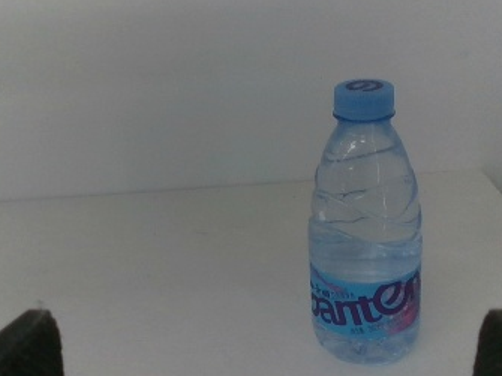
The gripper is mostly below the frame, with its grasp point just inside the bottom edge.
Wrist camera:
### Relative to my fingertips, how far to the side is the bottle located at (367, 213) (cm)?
6.6 centimeters to the right, more or less.

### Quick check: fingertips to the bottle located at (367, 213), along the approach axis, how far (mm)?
Roughly 239 millimeters ahead of the tips.

